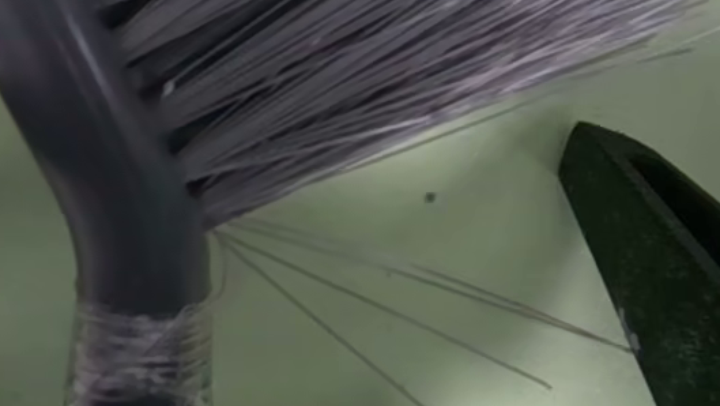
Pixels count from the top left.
What depth would a depth sensor at the camera report for the brush at [143, 236]? About 9.6 cm.
Does the point at [651, 172] sit beyond the 8.2 cm mark from the camera? Yes.
how far away is the point at [23, 185] from the camera in this shot About 12.7 cm.
What's the straight distance from the point at [651, 172] over to the point at [138, 254]? About 6.3 cm.
The point at [513, 220] or the point at [138, 254]: which one is farther away from the camera? The point at [513, 220].
Find the distance between the point at [504, 329] and the camera. About 14.0 cm.
